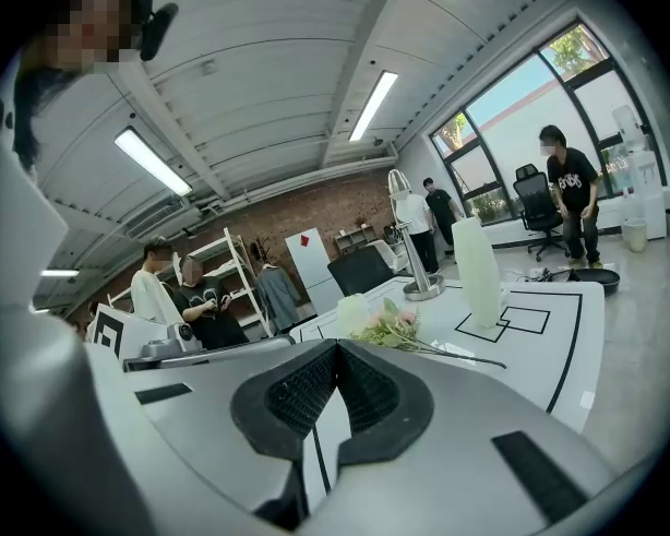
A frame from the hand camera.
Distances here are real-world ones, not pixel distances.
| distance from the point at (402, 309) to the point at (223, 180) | 10.3 ft |
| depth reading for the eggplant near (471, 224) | not in the image |
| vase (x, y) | (476, 272) |
